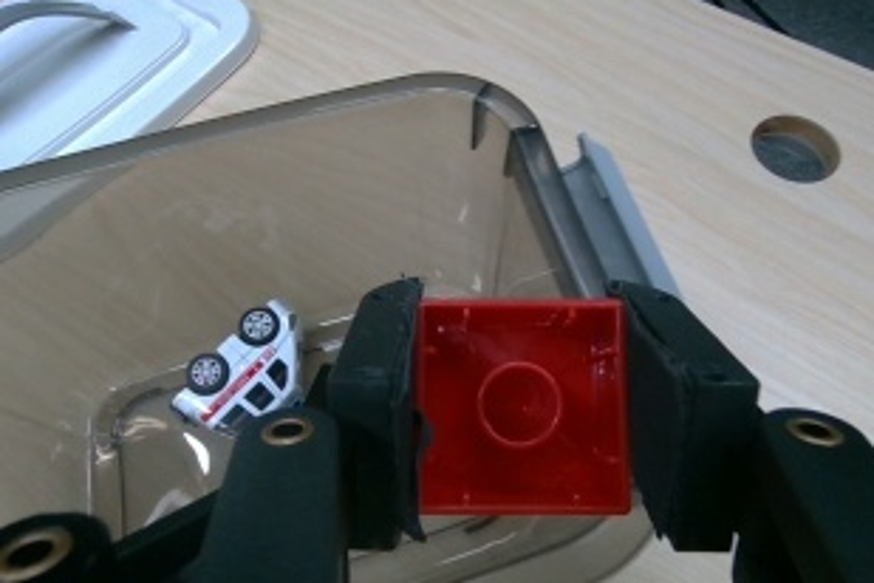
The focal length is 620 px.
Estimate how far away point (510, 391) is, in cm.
9.4
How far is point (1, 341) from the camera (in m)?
0.238
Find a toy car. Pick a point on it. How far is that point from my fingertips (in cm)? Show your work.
Where the fingertips would meet: pixel (511, 324), depth ~ 11.2 cm
Toy car: pixel (244, 377), depth ~ 25.3 cm
Forward = object depth - fingertip depth = 25.3 - 11.2 = 14.1 cm
Right of the fingertips ~ -9.9 cm
Down from the fingertips ~ 3.0 cm
Straight-line distance = sqrt(forward**2 + right**2 + down**2) = sqrt(14.1**2 + (-9.9)**2 + 3.0**2) = 17.5 cm
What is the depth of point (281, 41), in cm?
40.5
